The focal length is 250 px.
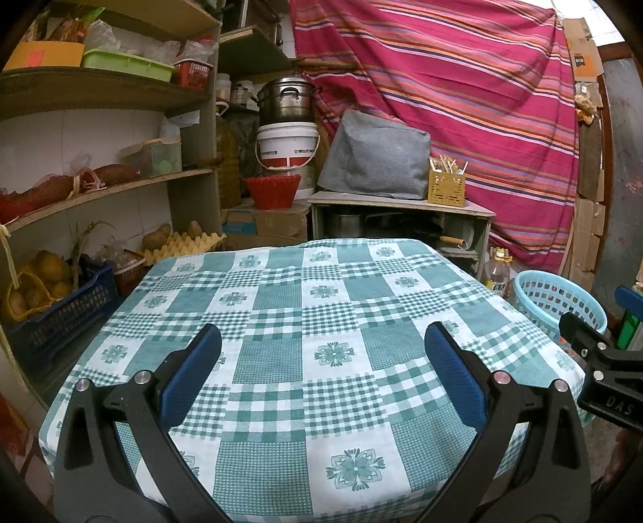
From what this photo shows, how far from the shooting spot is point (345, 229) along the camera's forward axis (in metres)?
1.07

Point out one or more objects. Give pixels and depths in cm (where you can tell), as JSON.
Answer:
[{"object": "low cabinet", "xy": [402, 213]}, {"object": "white bucket", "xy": [287, 157], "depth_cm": 105.4}, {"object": "light blue plastic basket", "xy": [558, 297]}, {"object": "yellow utensil holder", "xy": [446, 187], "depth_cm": 86.5}, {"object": "green-and-white checked cloth", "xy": [281, 289], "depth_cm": 43.6}]

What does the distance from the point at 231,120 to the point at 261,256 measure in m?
0.90

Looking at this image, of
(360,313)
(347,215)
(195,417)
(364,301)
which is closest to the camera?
(195,417)

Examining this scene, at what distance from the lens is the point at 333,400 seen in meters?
0.22

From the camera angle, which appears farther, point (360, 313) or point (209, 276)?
point (209, 276)

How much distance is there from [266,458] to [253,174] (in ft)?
3.89

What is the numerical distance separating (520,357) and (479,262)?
804mm

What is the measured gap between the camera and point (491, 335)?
28.1 centimetres

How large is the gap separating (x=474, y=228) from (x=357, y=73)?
969 millimetres

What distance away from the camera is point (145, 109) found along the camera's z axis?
2.056 feet

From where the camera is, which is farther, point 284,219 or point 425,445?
point 284,219

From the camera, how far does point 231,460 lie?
150 millimetres

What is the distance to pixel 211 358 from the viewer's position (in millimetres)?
89

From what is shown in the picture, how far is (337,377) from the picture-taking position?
0.822 feet

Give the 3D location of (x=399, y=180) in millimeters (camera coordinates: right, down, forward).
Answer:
(316, -305, 943)

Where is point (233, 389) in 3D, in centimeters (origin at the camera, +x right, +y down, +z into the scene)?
(-9.6, 14.4, 23.0)

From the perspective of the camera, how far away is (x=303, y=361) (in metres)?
0.28
